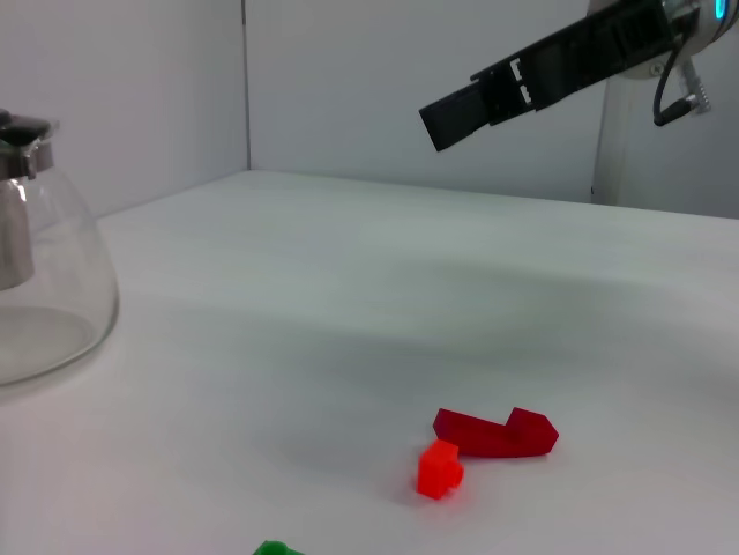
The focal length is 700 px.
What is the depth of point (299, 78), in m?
0.790
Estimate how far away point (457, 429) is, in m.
0.291
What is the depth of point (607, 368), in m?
0.369
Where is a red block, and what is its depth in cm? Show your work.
Pixel: (440, 468)
Edges: (438, 499), (443, 441)
Apparent size = sqrt((443 - 438)^2 + (499 - 441)^2) = 58 px
Actual size ≈ 2.1 cm
Depth = focal length * actual size / apparent size = 700 * 2.1 / 58 = 25.3 cm
